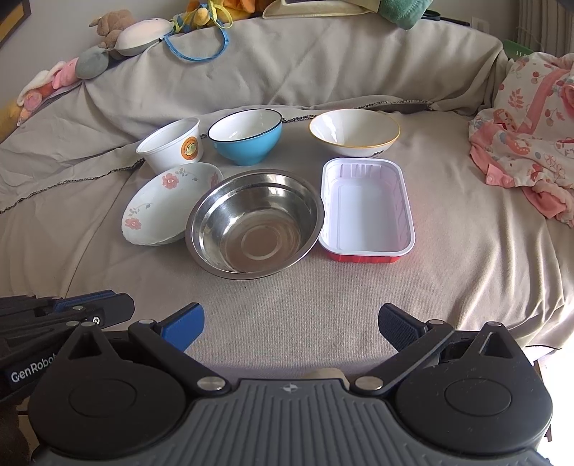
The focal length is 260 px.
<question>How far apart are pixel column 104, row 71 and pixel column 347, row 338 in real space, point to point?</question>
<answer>approx. 0.912 meters</answer>
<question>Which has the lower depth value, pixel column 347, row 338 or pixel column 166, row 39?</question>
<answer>pixel column 347, row 338</answer>
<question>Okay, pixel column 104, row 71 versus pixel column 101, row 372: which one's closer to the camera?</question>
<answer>pixel column 101, row 372</answer>
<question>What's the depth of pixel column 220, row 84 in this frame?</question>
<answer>approx. 0.601 meters</answer>
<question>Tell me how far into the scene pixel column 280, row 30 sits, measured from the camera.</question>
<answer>approx. 0.510 meters</answer>
